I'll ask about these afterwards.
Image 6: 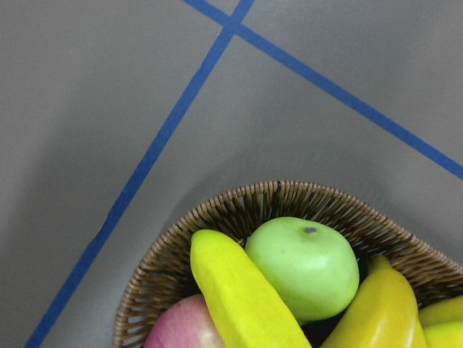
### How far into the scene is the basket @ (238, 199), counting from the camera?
23.2 centimetres

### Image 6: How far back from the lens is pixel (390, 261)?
25.5 centimetres

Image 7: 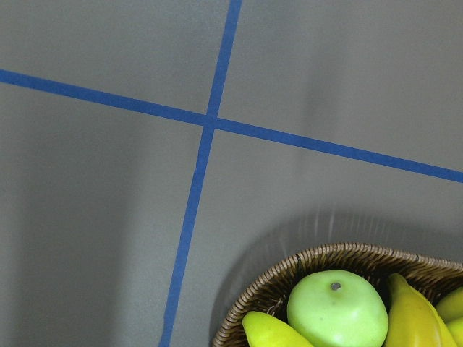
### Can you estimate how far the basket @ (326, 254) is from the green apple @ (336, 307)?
4.1 centimetres

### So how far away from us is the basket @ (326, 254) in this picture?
27.2 centimetres

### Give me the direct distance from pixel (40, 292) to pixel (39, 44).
20.7 centimetres

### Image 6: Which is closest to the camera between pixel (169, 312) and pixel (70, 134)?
Pixel (169, 312)

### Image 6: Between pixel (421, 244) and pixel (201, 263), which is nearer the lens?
Pixel (201, 263)

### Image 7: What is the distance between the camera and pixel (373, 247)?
27.3 centimetres

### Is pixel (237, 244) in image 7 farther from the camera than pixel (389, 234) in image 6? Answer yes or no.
Yes

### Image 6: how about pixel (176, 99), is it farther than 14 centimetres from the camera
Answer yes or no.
Yes

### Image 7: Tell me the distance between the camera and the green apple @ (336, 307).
24.9 centimetres

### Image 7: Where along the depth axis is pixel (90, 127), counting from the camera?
28.0 centimetres

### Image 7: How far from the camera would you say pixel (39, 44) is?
27.0 centimetres

